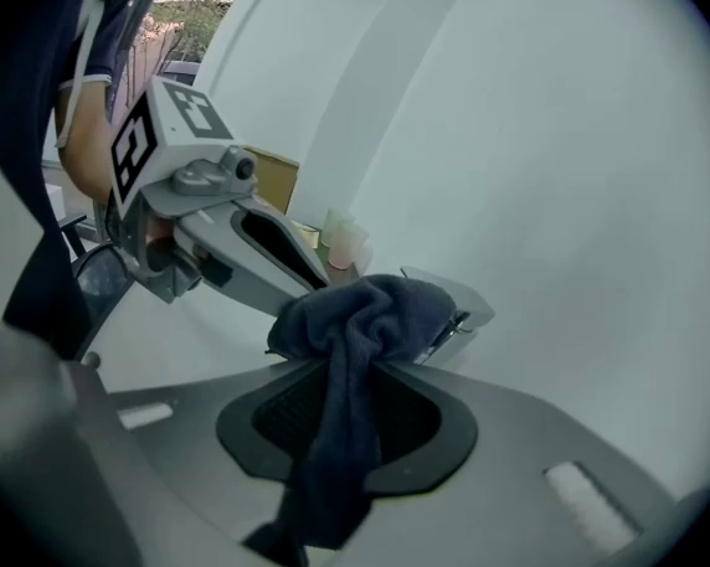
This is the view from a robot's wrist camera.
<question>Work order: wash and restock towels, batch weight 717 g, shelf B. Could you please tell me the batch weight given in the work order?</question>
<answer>The batch weight given is 717 g.</answer>
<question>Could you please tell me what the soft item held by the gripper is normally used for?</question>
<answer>Wiping or drying things</answer>
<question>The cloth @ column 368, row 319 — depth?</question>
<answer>Looks like 104 mm.</answer>
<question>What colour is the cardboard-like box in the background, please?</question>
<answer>Brown</answer>
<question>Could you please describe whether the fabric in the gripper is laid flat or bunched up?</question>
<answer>The fabric is bunched up and hanging down.</answer>
